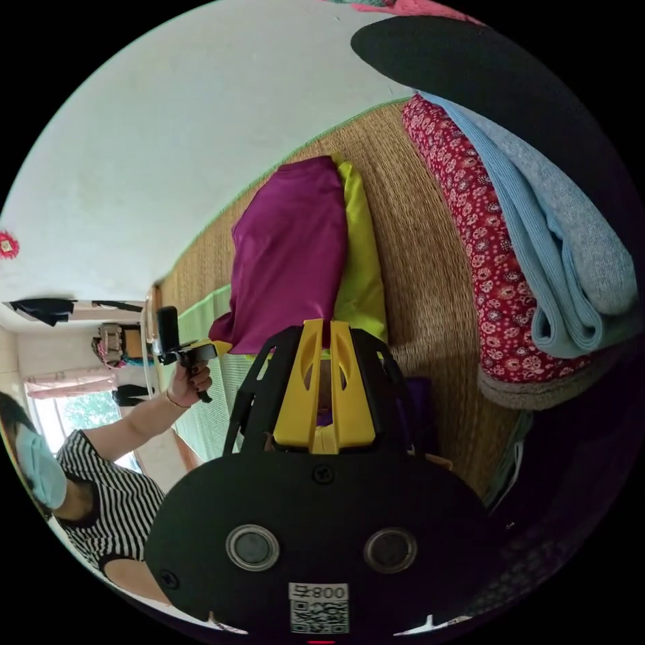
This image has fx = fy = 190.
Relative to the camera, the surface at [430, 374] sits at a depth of 27 centimeters.
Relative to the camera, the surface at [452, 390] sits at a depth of 25 centimeters.
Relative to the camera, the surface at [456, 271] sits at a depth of 25 centimeters.
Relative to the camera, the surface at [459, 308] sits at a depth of 25 centimeters.
